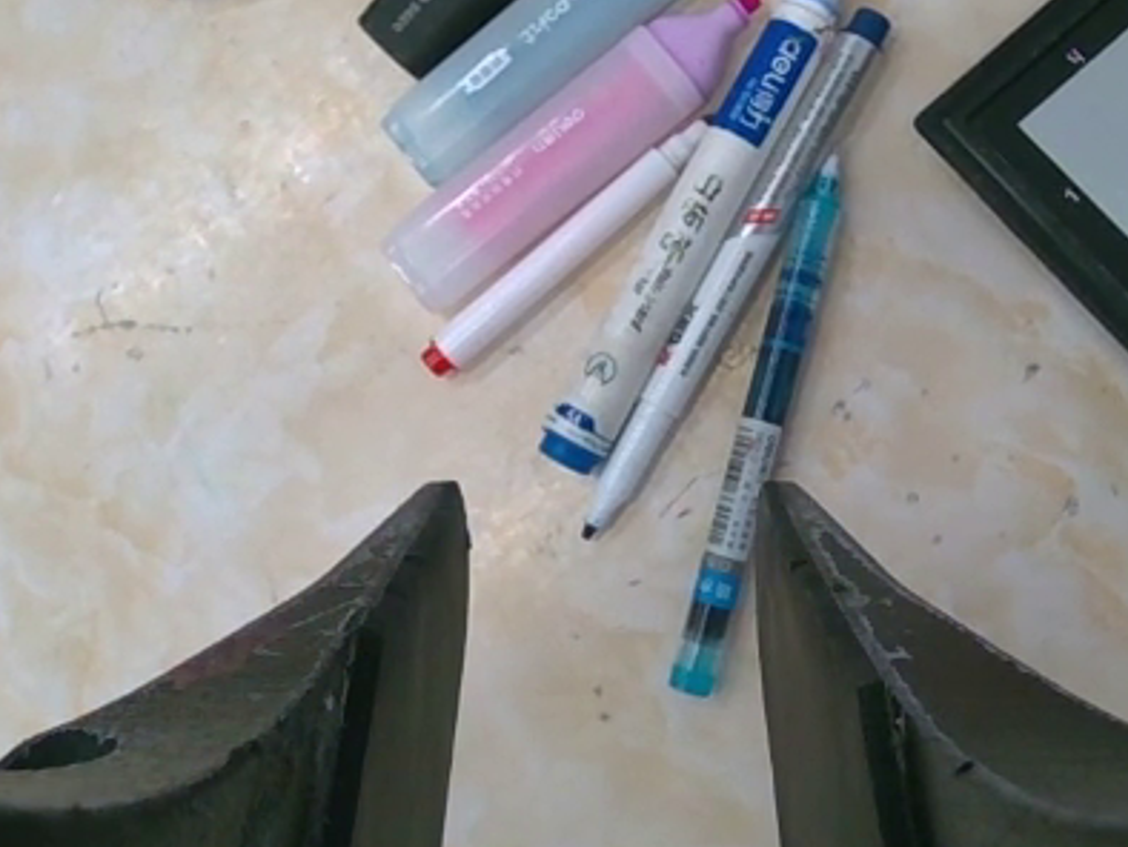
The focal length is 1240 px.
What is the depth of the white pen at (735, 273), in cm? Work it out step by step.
True size ≈ 13.2 cm
Edge pixels: (591, 537), (878, 13)
Size in the image = √((878 − 591)² + (537 − 13)²) = 597 px
Depth = focal length × true size ÷ size in the image = 1240 × 13.2 ÷ 597 = 27.4 cm
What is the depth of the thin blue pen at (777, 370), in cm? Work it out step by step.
True size ≈ 12.0 cm
Edge pixels: (689, 694), (835, 158)
Size in the image = √((835 − 689)² + (694 − 158)²) = 556 px
Depth = focal length × true size ÷ size in the image = 1240 × 12.0 ÷ 556 = 26.8 cm
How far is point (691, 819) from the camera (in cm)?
26.4
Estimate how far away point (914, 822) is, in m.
0.07
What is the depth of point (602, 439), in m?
0.27
